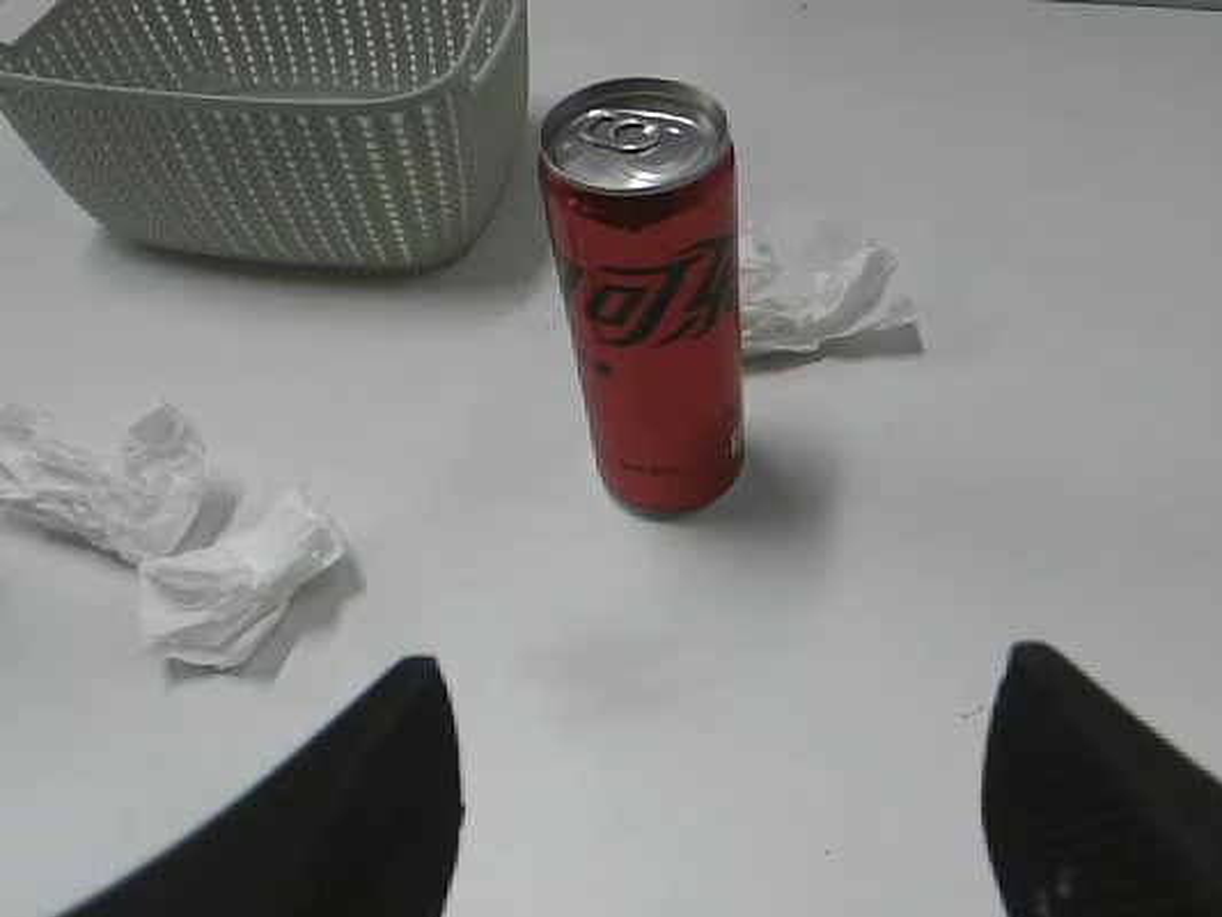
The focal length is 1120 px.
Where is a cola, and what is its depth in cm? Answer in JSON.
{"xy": [645, 296], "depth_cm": 32.2}
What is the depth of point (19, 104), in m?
0.44
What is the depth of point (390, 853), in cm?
9.7
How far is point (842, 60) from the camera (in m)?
0.58
